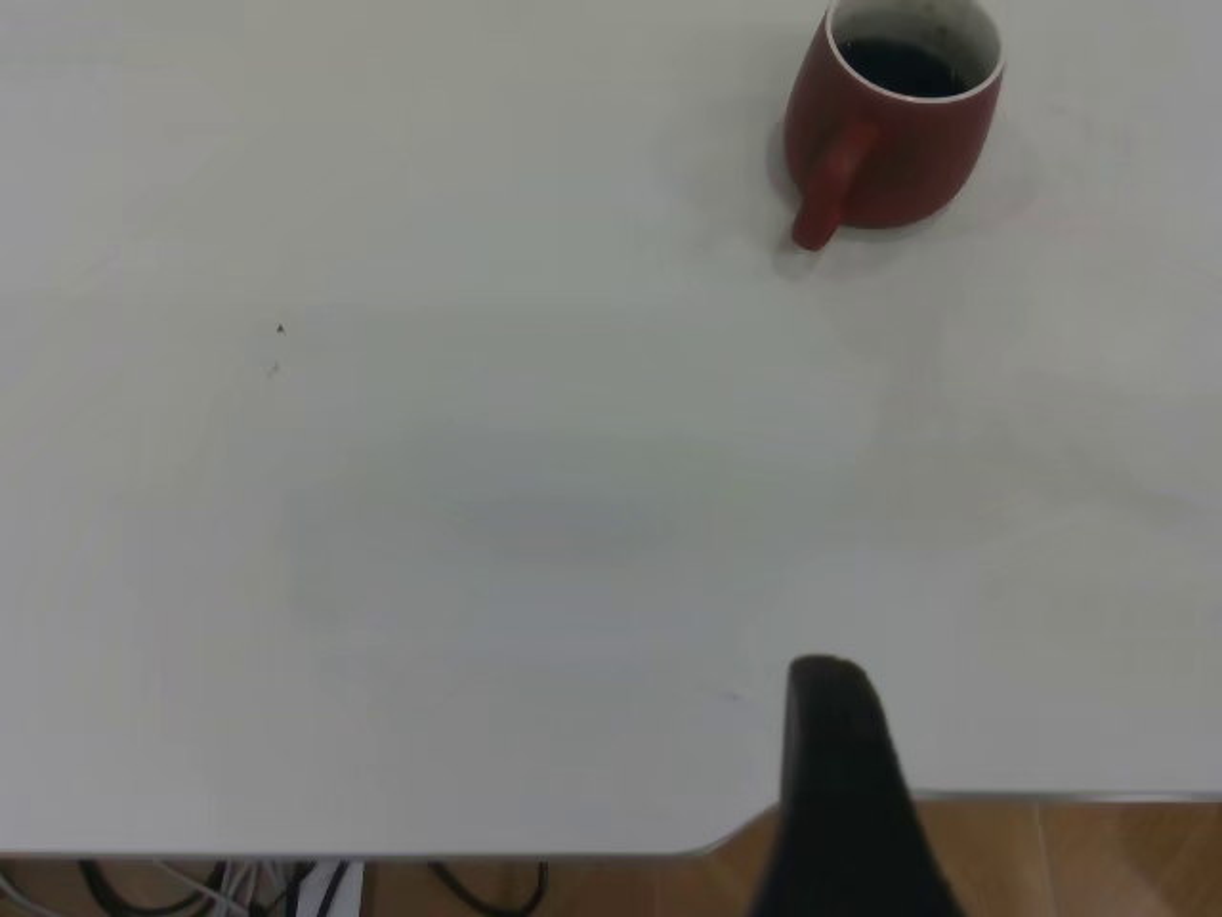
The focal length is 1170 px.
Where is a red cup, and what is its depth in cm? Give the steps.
Position in the image: (881, 157)
Opposite edges: (785, 125), (988, 125)
Span in pixels = 988 - 785 = 203 px
Actual span ~ 9.3 cm
Depth = focal length * actual span / span in pixels = 1170 * 9.3 / 203 = 53.6 cm
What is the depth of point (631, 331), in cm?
55.3
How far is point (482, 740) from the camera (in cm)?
46.8
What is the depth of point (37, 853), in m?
0.446
